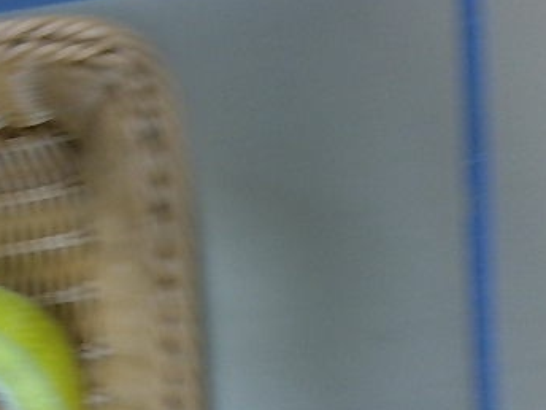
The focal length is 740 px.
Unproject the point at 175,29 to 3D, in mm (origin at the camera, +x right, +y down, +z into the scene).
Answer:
(-42, -75, 316)

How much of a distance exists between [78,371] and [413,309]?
154 millimetres

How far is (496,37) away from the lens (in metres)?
0.336

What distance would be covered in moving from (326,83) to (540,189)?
109 millimetres

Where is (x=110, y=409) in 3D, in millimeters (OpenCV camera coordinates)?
(-71, 90, 314)

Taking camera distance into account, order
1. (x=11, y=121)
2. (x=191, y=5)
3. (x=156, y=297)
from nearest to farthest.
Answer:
(x=156, y=297) → (x=11, y=121) → (x=191, y=5)

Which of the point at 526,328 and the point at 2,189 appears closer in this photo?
the point at 2,189

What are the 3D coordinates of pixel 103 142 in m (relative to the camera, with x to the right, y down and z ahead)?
(-0.065, -0.024, 0.280)

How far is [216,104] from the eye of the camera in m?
0.322

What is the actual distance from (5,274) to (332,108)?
0.159 metres

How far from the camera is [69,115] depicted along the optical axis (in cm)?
29.0

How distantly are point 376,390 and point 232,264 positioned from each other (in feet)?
0.297

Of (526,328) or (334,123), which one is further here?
(526,328)

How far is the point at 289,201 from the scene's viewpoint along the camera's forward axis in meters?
0.331

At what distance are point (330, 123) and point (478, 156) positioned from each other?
68 millimetres

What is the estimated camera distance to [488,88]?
339 mm

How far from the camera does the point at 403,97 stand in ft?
1.094

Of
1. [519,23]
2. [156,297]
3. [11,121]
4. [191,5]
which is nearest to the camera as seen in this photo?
[156,297]

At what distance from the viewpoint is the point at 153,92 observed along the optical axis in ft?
0.799

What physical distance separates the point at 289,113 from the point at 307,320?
0.307ft

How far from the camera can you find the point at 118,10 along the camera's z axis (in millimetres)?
312

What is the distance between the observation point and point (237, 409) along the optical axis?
33.8 centimetres

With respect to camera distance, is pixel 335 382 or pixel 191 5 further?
pixel 335 382
